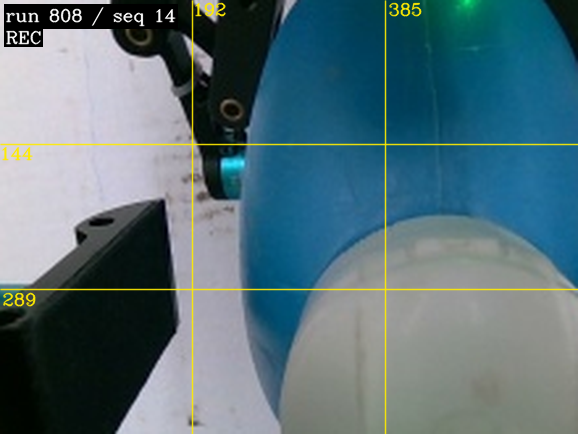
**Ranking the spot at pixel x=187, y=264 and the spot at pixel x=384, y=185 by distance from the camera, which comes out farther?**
The spot at pixel x=187, y=264.

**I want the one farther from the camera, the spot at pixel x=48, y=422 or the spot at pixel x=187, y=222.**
The spot at pixel x=187, y=222.

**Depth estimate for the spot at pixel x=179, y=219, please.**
13.5 in.

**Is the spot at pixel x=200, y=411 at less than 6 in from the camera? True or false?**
False.

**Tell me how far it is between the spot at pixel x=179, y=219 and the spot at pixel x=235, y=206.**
1.3 in.

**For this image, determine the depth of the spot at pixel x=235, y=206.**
13.2 in.

